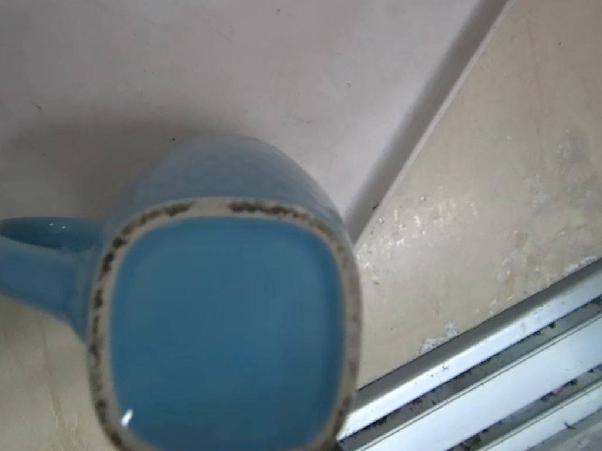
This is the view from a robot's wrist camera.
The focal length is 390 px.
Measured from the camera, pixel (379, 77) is 17.8 cm away.
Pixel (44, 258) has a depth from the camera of 8.5 cm.
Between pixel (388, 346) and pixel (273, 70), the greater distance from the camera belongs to pixel (388, 346).
